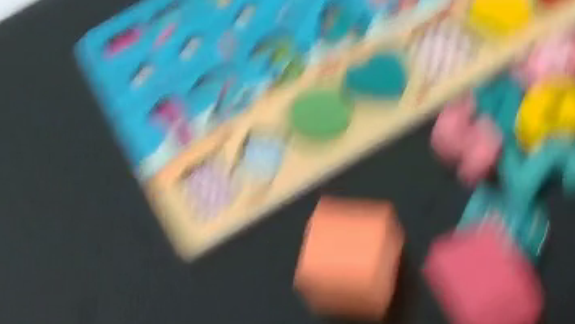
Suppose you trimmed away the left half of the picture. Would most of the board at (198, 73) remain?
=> No.
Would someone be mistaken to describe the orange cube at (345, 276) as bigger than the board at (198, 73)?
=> Yes.
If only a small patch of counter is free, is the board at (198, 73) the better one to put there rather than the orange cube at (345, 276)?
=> No.
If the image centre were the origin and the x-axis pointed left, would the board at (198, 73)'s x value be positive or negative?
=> Positive.
